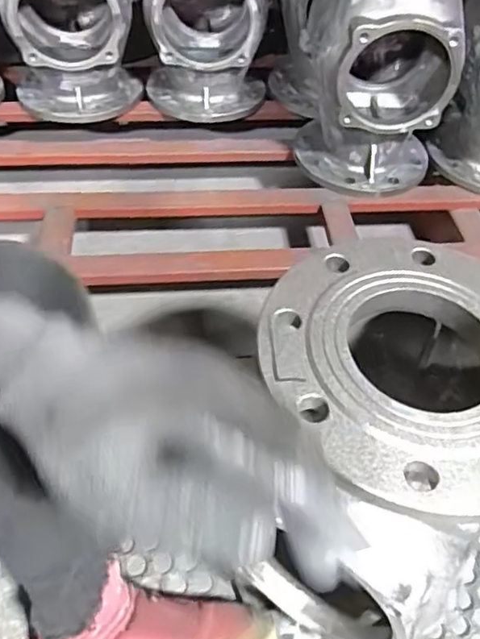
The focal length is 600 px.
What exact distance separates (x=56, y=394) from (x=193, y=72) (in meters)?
0.888

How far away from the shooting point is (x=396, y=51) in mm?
921

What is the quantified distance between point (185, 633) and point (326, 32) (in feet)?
2.319

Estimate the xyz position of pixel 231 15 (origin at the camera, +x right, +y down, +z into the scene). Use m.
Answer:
(-0.017, -0.564, 1.068)

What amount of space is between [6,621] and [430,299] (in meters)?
0.517

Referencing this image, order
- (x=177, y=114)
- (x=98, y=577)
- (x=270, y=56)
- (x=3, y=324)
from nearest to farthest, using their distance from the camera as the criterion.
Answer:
(x=3, y=324), (x=98, y=577), (x=177, y=114), (x=270, y=56)

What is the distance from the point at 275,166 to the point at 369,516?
822 millimetres

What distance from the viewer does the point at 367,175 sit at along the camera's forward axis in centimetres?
90.9

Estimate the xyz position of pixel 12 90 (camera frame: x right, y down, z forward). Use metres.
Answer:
(-0.428, -0.431, 1.110)

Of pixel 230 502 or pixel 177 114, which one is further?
pixel 177 114

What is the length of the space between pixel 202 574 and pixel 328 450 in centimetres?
37.6

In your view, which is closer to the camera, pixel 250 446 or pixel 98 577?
pixel 250 446

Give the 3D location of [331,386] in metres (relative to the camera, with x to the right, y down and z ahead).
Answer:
(0.056, 0.040, 0.371)

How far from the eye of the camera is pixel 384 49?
922 mm

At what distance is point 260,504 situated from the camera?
0.224 m

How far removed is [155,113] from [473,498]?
929 millimetres

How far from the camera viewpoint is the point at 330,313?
1.349ft

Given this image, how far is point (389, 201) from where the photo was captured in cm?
89.9

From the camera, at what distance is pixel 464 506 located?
1.083 ft

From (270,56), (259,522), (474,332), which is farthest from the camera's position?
(270,56)

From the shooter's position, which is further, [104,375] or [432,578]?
[432,578]

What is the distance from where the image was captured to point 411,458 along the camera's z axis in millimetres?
345

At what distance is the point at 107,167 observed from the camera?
114.1 cm
